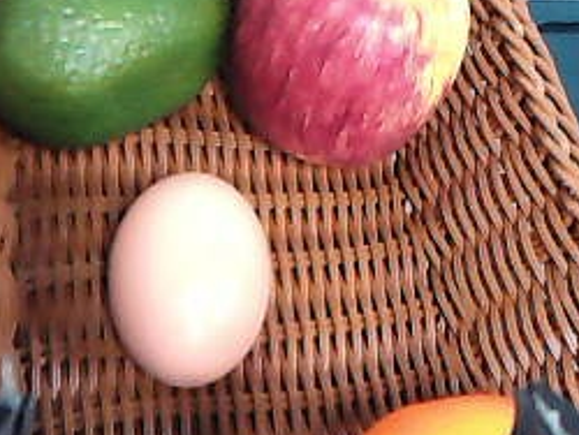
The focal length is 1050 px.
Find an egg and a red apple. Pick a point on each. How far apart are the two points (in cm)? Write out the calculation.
Egg: at (188, 255), depth ≈ 27.3 cm
Red apple: at (353, 17), depth ≈ 29.4 cm
Difference in the image plane ≈ 7.9 cm
Depth difference = 29.4 - 27.3 = 2.1 cm
Straight-line distance = sqrt(difference in the image plane^2 + depth difference^2) = sqrt(7.9^2 + 2.1^2) = 8.2 cm
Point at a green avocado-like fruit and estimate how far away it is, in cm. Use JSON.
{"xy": [105, 35], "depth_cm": 28.7}
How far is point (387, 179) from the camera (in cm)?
35.4
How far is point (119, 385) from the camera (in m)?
0.287
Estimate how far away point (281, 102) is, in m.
0.314
